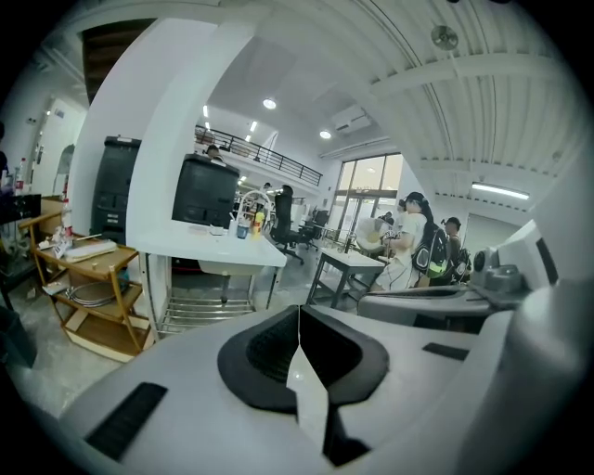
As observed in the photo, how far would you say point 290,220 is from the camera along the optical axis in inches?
78.43

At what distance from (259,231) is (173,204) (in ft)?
2.124

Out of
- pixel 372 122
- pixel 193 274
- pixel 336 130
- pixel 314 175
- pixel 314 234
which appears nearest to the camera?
pixel 193 274

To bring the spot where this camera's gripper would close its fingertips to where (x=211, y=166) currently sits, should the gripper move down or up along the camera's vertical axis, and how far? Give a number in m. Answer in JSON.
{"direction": "up", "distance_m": 0.652}

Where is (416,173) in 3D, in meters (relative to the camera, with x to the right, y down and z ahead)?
(2.549, -1.379, 2.335)

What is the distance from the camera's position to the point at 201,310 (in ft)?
2.697

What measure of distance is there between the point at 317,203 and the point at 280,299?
6.487 meters

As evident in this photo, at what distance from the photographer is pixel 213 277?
1172 millimetres

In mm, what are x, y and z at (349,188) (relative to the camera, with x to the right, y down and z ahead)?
(2454, -2298, 6273)

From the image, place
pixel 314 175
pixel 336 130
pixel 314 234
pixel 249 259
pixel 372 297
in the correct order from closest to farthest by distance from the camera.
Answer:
1. pixel 372 297
2. pixel 249 259
3. pixel 314 234
4. pixel 336 130
5. pixel 314 175

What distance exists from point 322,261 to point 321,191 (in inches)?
251.65

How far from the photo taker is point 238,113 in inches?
170.24

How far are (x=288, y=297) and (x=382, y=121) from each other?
260.2 centimetres

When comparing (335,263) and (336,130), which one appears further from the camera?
(336,130)

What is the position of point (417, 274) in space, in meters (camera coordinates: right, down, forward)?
(1.100, 0.346, 1.043)

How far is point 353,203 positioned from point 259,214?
5.887 metres

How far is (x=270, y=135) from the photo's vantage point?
17.945ft

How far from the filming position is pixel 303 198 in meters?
7.097

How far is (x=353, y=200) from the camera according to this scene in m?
6.017

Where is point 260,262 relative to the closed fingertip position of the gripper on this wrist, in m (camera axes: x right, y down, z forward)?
(-0.191, 0.070, 0.551)

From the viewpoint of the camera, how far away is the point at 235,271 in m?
0.680

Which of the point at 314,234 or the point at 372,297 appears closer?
the point at 372,297

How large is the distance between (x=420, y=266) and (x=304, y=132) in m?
7.222

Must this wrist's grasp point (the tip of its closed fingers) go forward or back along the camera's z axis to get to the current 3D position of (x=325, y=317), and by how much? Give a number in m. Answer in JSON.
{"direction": "back", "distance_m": 0.028}

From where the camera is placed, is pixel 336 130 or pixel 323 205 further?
pixel 323 205

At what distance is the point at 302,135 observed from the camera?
586.1 centimetres

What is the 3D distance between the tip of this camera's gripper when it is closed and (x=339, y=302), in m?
1.719
